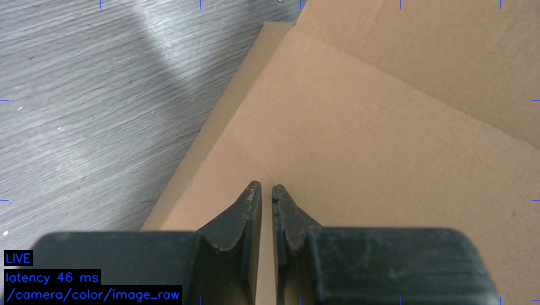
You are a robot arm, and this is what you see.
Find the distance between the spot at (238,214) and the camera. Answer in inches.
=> 3.7
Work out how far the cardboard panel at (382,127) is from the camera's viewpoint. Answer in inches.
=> 5.5
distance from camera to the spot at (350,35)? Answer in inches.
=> 5.9
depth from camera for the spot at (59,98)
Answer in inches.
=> 6.8
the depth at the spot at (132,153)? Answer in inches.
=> 8.3
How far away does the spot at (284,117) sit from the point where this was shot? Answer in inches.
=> 6.2
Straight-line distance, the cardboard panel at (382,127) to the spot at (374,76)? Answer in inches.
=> 1.1
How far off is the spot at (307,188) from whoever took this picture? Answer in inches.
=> 5.7
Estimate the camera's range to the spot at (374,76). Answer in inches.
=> 5.8
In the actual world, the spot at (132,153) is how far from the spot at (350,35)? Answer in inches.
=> 6.8
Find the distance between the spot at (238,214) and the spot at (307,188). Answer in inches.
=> 2.3
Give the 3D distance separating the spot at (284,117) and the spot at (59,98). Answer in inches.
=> 5.6
